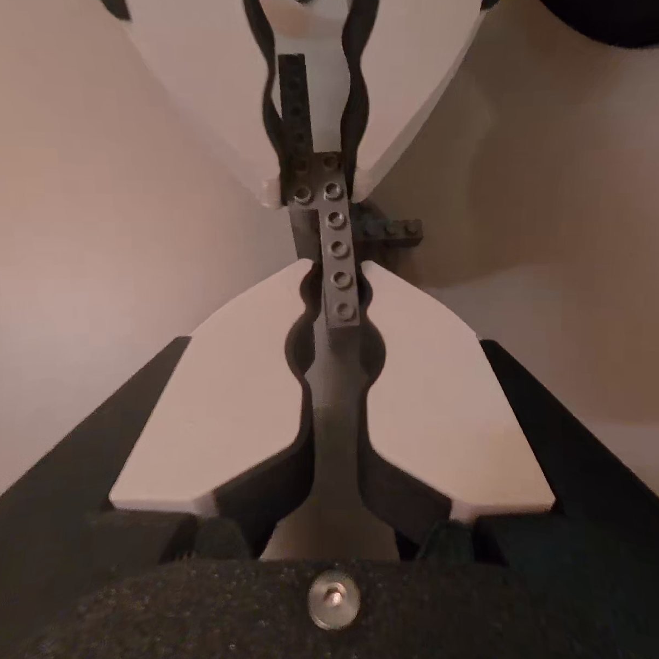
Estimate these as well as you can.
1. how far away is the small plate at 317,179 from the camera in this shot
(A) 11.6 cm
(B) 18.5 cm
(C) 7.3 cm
(A) 11.6 cm
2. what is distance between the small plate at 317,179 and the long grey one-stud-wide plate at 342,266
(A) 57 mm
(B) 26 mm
(B) 26 mm
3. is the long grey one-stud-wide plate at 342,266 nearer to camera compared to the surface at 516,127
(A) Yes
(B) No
(A) Yes
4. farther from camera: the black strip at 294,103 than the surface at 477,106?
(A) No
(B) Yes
(A) No
